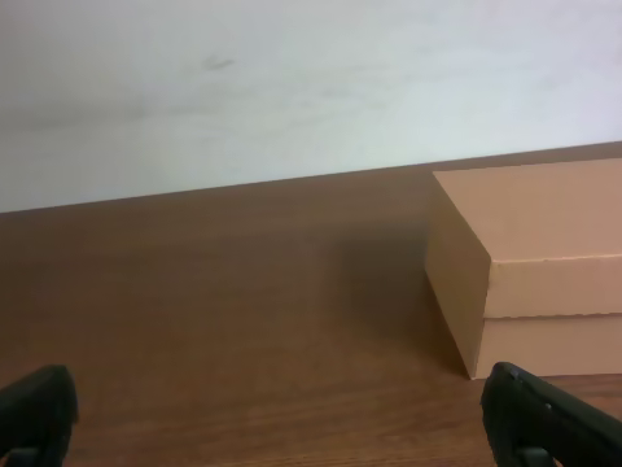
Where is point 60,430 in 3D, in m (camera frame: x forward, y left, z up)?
(0.086, 0.054, -0.042)

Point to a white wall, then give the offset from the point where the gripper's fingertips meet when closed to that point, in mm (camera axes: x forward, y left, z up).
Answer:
[255, 90], offset (467, 68, 226)

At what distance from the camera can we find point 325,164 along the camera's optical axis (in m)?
0.63

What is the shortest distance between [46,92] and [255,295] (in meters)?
0.41

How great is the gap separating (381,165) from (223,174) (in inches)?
9.26

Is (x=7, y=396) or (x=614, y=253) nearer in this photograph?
(x=7, y=396)

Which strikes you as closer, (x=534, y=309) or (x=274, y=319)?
(x=534, y=309)

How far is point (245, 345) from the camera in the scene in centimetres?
34.0

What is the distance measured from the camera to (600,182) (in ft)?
1.05

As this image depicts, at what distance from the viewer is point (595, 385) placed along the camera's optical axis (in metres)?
0.29

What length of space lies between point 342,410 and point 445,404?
68 millimetres

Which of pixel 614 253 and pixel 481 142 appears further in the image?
pixel 481 142

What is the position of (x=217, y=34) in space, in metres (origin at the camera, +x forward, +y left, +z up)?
(0.523, 0.119, 0.251)

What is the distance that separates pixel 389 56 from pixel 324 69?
0.09 metres

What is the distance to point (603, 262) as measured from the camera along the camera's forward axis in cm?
24.4

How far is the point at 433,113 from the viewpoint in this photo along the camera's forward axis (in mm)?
605

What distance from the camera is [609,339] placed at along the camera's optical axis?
27.9 centimetres

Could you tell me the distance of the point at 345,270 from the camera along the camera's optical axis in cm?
42.1
